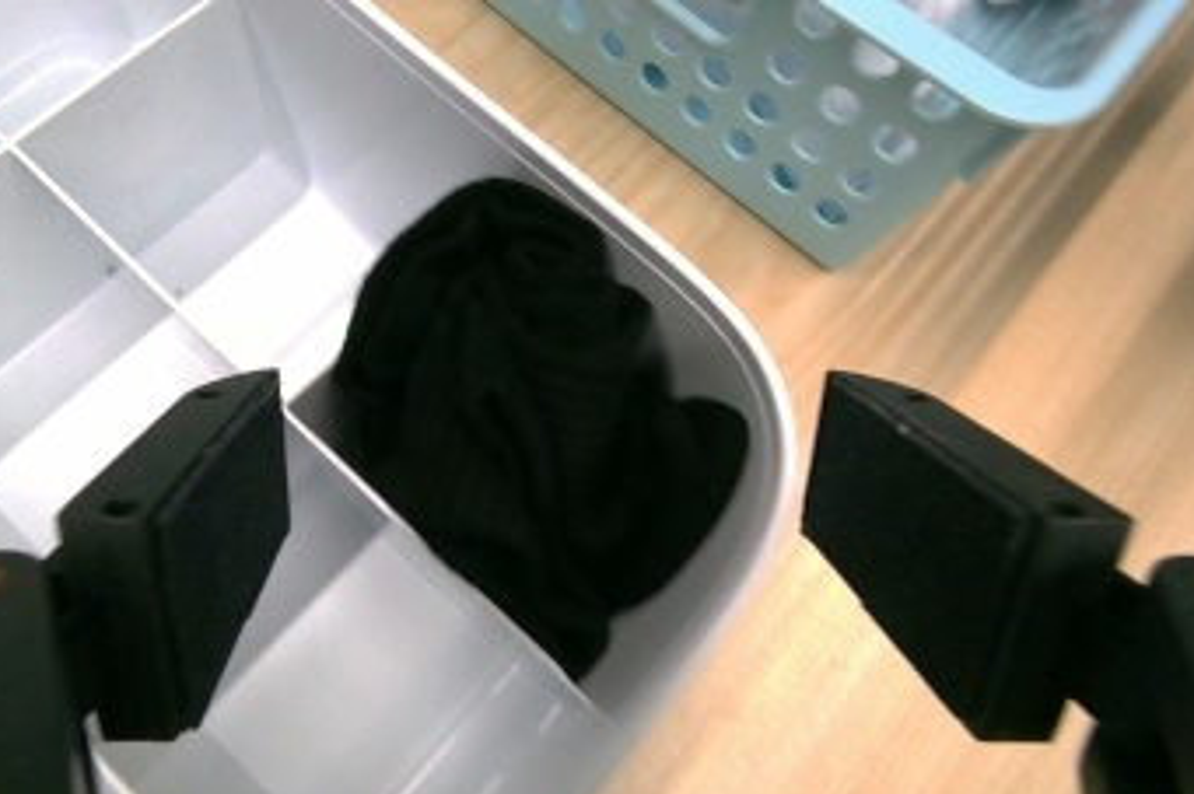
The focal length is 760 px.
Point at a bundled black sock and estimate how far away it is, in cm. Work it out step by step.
Position in the image: (554, 473)
Edge pixels: (378, 264), (691, 550)
Size in the image = sqrt((691 - 378)^2 + (550 - 264)^2) = 424 px
Physical size: about 7.6 cm
Depth = focal length * physical size / size in the image = 760 * 7.6 / 424 = 13.6 cm
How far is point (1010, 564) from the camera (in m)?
0.069
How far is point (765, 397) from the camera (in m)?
0.125
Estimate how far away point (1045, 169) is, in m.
0.237
